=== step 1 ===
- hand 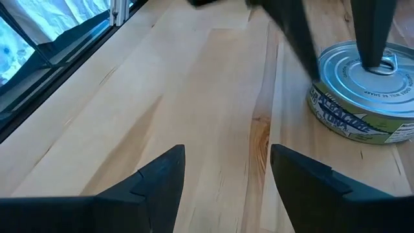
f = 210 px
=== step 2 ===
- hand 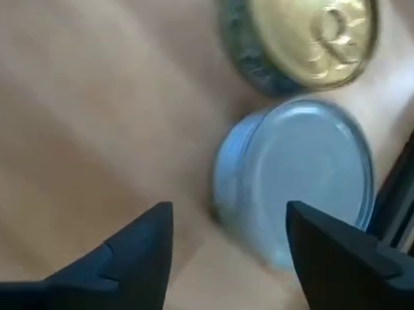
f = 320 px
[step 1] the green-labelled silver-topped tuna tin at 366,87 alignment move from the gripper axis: right: 9 centimetres / up: 2 centimetres
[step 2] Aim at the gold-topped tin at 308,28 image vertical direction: up
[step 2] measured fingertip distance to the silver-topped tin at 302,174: 6 centimetres
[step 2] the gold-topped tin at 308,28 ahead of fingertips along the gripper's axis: 8 centimetres
